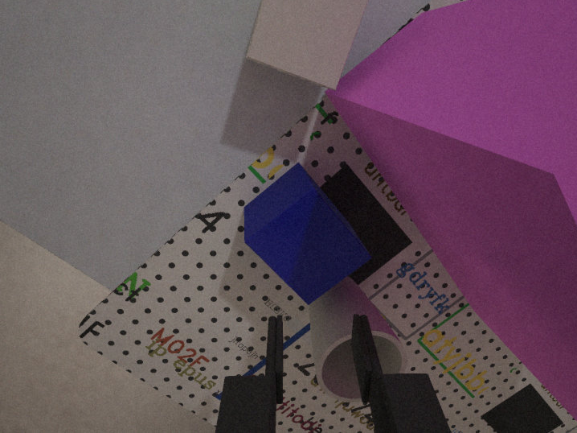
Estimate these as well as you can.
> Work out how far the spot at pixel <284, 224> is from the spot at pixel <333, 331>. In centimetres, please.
6.5
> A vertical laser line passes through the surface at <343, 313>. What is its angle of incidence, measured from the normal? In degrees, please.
85
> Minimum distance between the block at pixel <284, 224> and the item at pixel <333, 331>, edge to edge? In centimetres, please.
1.6
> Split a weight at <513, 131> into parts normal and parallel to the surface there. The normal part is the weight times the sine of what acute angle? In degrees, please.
0
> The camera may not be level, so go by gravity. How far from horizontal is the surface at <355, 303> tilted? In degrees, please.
84
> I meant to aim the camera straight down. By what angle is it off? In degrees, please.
24
